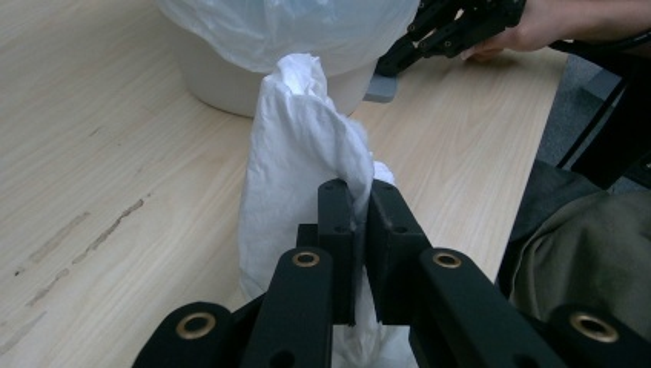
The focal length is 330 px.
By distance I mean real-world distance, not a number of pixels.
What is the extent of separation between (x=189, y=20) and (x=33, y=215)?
7.49 inches

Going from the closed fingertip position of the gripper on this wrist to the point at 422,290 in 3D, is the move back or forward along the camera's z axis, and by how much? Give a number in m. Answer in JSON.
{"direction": "back", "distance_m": 0.044}

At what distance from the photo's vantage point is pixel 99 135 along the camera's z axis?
0.926 ft

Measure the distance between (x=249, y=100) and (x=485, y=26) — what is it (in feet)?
0.708

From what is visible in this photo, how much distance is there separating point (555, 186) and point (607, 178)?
186mm

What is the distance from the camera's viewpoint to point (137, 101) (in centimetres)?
30.5

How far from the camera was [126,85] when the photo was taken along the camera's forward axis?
12.33 inches

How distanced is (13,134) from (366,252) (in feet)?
1.076

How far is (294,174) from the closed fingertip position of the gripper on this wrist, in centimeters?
2.6

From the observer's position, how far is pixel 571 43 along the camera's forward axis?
35.8 cm

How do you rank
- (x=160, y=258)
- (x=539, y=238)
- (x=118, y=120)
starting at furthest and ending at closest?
(x=539, y=238) > (x=118, y=120) > (x=160, y=258)

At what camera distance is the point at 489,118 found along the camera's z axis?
348 millimetres

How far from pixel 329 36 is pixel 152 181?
0.597 feet

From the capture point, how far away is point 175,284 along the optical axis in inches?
9.07

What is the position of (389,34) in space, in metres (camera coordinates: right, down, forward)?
(0.045, -0.106, 0.235)

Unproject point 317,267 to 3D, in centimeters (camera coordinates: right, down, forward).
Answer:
(-0.2, 1.7, 6.9)

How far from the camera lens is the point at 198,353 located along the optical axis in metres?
0.050

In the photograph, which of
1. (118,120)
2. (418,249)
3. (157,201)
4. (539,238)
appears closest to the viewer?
(418,249)

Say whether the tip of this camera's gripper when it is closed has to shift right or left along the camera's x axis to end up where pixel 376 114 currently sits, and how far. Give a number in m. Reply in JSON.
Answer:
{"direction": "right", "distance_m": 0.042}

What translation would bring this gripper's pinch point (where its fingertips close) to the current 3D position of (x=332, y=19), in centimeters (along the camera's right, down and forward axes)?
(-0.6, -9.6, 6.4)

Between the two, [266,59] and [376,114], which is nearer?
[266,59]

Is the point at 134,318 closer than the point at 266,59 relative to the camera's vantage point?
No

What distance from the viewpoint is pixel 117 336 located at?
0.211 metres

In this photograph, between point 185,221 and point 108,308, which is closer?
point 108,308

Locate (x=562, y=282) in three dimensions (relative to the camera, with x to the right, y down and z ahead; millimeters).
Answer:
(247, 103, 344)

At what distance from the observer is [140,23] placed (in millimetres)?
358

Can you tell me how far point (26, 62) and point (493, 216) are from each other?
453mm
